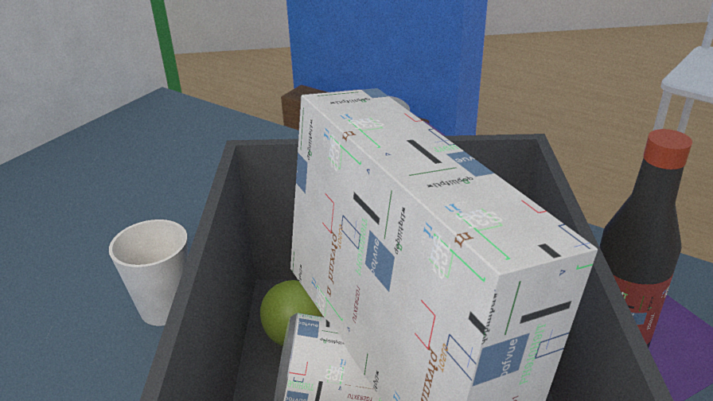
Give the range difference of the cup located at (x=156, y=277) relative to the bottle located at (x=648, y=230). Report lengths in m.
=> 0.110 meters.
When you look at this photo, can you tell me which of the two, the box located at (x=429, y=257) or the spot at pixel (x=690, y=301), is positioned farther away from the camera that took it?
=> The spot at pixel (x=690, y=301).
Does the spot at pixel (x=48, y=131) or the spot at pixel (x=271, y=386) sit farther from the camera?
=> The spot at pixel (x=48, y=131).
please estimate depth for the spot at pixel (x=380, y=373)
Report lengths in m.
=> 0.414 meters.
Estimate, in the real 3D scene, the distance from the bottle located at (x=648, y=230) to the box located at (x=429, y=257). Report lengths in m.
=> 0.246 meters.
